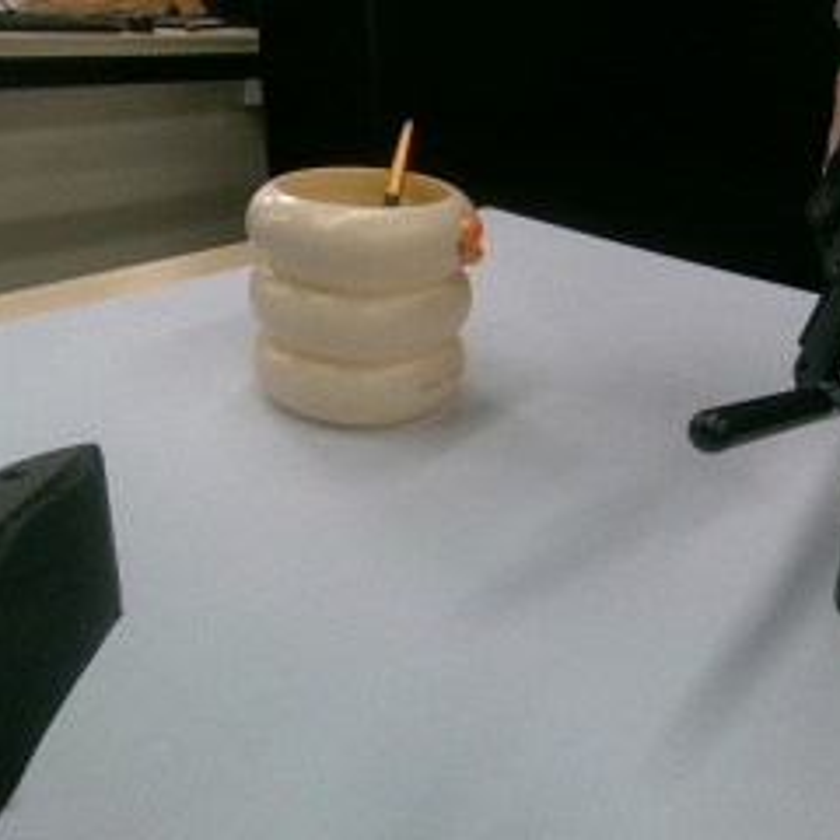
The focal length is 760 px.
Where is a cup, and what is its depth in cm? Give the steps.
Position in the image: (358, 299)
Edges: (253, 299), (470, 288)
Size in pixels = √((470 − 253)² + (299 − 288)²) = 217 px
Real size ≈ 9.6 cm
Depth = focal length × real size ÷ size in pixels = 760 × 9.6 ÷ 217 = 33.6 cm
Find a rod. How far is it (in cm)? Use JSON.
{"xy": [761, 418], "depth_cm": 20.6}
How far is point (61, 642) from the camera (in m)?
0.076
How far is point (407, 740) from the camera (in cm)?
20.3
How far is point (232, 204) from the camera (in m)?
1.864
